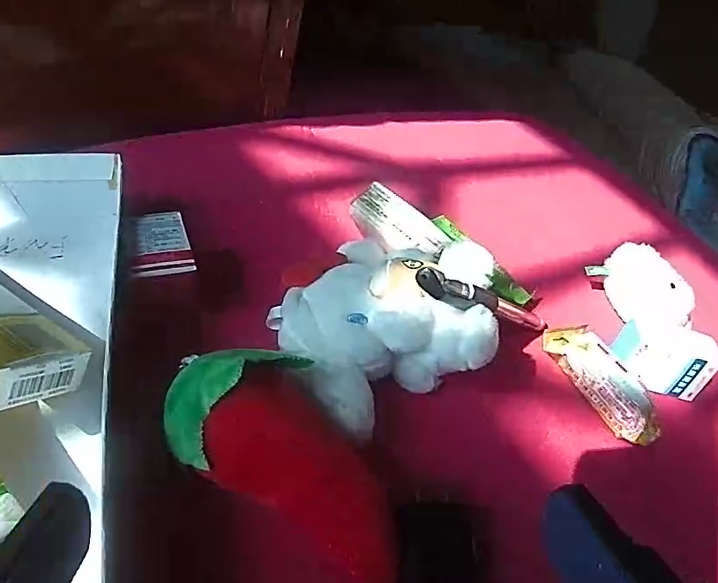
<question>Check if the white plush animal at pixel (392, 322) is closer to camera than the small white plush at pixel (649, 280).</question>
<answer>yes</answer>
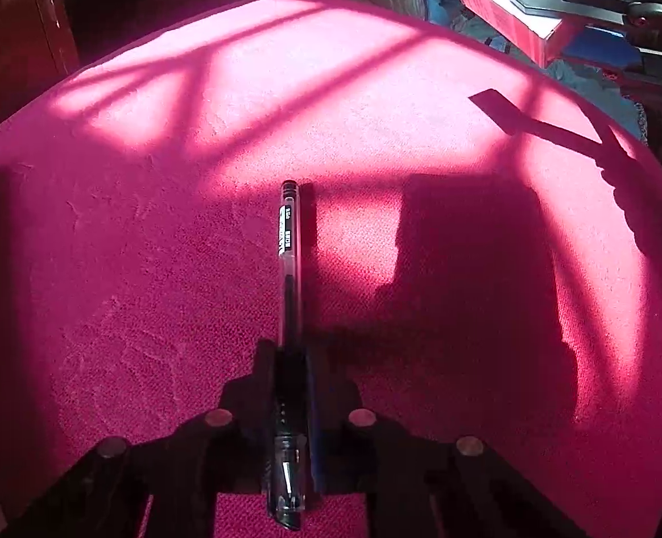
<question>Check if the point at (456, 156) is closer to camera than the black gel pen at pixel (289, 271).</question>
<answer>no</answer>
